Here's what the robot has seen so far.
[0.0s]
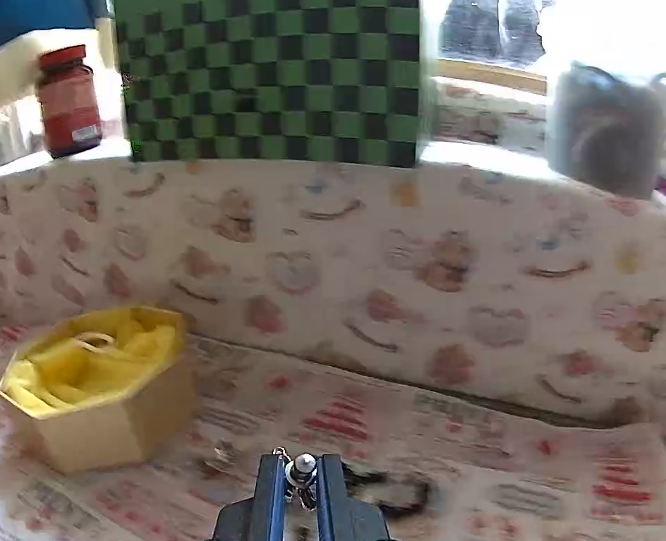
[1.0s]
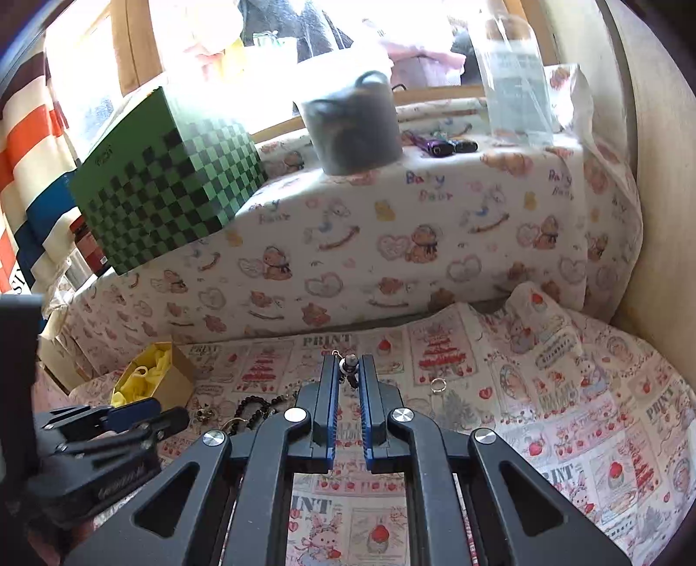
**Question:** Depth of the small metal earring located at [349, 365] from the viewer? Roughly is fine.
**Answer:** around 12 centimeters

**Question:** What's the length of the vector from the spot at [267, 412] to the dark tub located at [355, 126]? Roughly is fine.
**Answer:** around 25 centimeters

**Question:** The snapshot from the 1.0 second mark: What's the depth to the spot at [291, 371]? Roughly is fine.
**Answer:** around 25 centimeters

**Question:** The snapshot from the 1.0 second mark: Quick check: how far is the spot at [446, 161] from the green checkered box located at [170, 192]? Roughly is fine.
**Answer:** around 22 centimeters

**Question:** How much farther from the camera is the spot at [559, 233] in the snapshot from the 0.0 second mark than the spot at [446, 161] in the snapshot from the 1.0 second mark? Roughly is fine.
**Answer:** 4 centimeters

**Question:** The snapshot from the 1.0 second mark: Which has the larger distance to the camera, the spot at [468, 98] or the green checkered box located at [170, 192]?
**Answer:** the spot at [468, 98]

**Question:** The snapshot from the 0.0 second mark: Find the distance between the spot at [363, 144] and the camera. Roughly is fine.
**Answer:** around 21 centimeters

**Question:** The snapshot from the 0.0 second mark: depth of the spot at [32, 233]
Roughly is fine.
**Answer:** around 34 centimeters

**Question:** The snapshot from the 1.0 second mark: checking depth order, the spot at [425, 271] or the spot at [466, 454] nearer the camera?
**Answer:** the spot at [466, 454]

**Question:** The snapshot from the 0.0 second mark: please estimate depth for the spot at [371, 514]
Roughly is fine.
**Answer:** around 8 centimeters

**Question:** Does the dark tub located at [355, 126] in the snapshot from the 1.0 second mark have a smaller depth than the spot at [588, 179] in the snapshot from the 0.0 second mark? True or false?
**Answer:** true

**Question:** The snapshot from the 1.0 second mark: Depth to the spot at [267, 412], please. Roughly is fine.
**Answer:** around 21 centimeters

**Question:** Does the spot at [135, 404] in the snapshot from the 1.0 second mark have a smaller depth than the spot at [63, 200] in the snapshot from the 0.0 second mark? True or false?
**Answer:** true

